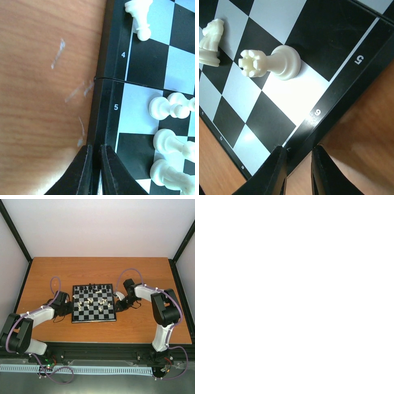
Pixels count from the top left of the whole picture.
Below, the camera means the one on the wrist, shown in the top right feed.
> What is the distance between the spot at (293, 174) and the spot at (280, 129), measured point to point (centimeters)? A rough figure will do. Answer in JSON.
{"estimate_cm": 4}
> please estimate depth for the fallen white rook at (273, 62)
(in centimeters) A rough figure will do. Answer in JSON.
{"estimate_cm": 9}
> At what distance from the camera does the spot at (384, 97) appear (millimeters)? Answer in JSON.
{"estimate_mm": 77}
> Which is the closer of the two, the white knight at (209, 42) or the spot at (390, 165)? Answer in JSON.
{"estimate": "spot at (390, 165)"}
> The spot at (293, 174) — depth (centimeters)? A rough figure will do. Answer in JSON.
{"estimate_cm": 12}
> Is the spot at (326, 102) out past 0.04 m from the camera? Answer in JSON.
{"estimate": true}
